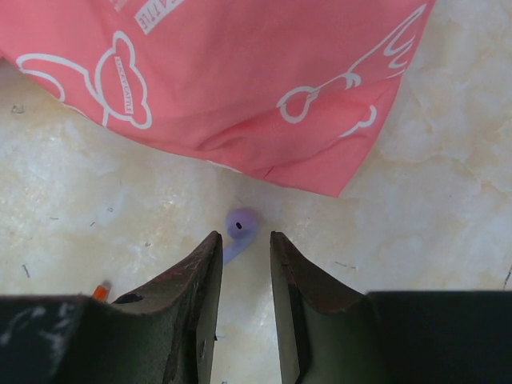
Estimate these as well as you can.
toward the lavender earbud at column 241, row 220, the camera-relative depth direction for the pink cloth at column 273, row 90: farther
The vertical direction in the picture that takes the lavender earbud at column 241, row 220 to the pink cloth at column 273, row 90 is up.
